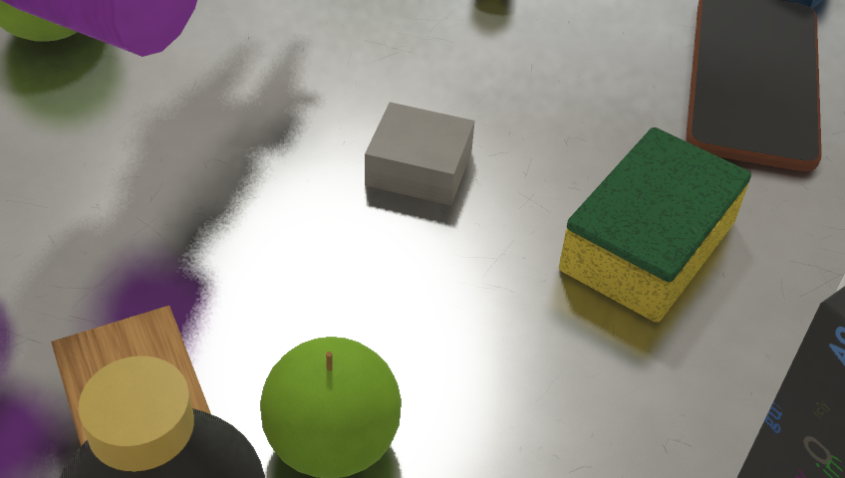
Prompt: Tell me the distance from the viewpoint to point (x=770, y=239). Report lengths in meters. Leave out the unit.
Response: 0.600

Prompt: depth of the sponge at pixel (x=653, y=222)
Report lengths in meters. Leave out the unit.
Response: 0.552

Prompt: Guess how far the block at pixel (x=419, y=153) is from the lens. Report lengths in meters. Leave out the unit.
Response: 0.600

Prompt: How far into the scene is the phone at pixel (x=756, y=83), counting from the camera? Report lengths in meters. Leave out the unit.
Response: 0.677

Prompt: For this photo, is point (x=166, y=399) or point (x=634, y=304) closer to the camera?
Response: point (x=166, y=399)

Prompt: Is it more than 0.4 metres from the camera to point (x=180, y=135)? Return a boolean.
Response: true

